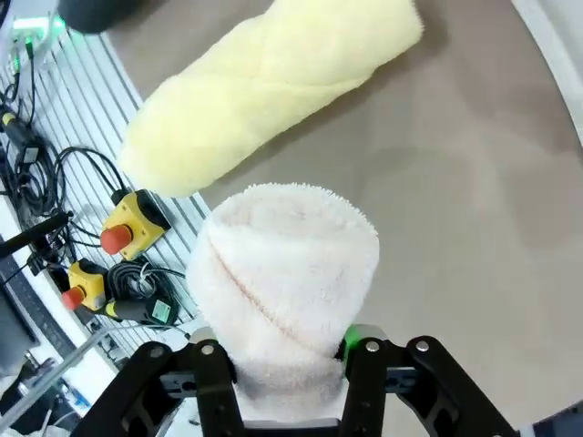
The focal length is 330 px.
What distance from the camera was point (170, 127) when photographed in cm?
20.0

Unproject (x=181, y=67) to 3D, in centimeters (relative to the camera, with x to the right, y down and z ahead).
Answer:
(-9.7, -13.8, 25.6)

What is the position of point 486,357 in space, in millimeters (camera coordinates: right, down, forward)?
(196, 133, 274)

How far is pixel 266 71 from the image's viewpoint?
0.563 ft

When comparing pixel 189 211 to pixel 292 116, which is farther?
pixel 189 211

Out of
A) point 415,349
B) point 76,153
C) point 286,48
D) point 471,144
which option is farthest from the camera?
point 76,153

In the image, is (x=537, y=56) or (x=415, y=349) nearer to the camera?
(x=415, y=349)

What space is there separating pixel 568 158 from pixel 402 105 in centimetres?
14.9

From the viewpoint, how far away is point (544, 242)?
22.3 cm

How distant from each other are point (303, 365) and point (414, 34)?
0.18 m

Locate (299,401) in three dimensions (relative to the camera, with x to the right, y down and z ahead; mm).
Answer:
(3, 63, 108)

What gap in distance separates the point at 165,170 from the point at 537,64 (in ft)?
0.95

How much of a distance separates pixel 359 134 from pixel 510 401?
1.132 ft

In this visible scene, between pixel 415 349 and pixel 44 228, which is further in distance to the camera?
pixel 44 228

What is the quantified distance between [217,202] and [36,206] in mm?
564

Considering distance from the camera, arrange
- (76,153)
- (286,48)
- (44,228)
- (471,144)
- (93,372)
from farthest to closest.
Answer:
(93,372) > (76,153) > (44,228) > (471,144) > (286,48)

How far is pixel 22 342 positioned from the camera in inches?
27.82

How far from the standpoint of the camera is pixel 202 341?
105 millimetres

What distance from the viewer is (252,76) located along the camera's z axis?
174 mm

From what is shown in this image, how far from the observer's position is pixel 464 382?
83 millimetres

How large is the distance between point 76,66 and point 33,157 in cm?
20.7

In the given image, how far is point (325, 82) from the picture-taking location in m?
0.18

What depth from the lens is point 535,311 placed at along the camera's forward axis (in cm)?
24.4
